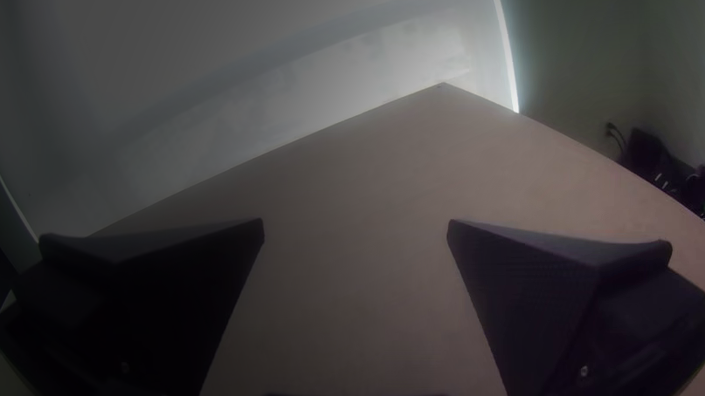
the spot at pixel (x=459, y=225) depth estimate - 0.101 m
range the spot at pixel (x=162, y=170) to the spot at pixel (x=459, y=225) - 0.870 m
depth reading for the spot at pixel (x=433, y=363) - 0.164 m
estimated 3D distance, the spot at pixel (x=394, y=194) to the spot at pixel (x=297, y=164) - 0.200 m
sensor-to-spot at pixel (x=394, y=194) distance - 0.317 m
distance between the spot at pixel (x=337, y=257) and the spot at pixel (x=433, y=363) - 0.134 m
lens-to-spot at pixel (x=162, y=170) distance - 0.740 m
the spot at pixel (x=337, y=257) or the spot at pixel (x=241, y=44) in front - the spot at pixel (x=337, y=257)
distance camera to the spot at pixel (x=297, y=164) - 0.461 m
